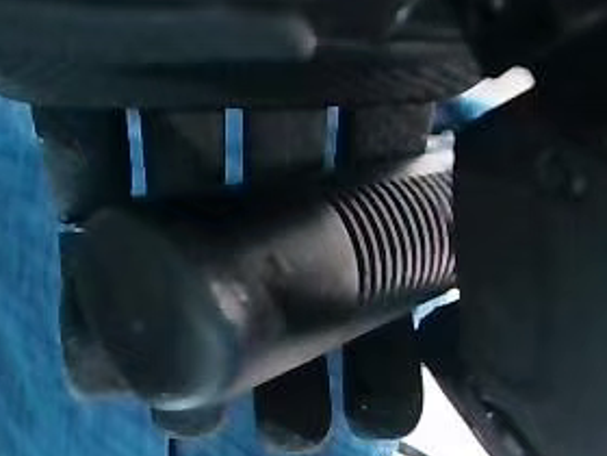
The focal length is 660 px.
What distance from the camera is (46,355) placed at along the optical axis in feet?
0.872

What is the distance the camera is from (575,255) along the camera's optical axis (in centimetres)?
7.0

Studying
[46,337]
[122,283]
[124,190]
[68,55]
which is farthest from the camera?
[46,337]

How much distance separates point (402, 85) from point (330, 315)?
30 mm

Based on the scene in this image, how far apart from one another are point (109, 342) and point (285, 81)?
45mm

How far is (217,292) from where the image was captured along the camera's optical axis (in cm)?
7.9

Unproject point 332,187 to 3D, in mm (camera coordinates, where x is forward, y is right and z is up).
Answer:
(97, 4, 6)

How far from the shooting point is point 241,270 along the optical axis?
0.082 meters

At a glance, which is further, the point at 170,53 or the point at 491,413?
the point at 491,413

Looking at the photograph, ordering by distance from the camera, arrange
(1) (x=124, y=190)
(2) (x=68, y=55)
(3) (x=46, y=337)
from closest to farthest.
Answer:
(2) (x=68, y=55) → (1) (x=124, y=190) → (3) (x=46, y=337)

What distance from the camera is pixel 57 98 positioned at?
0.079 metres

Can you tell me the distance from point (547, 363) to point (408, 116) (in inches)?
1.61

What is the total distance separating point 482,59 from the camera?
7.1 centimetres

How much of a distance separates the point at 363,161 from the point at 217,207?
2.6 cm

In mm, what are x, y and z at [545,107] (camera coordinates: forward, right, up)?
(70, 24, 12)

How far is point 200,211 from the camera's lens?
0.284 ft

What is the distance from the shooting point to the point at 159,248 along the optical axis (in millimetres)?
82

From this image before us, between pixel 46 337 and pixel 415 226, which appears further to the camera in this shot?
pixel 46 337

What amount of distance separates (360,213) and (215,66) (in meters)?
0.036

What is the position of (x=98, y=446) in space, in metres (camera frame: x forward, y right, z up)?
(0.252, -0.083, -0.088)

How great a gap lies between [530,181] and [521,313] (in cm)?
1.6

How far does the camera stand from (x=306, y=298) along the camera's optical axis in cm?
8.6

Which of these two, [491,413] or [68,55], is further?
[491,413]
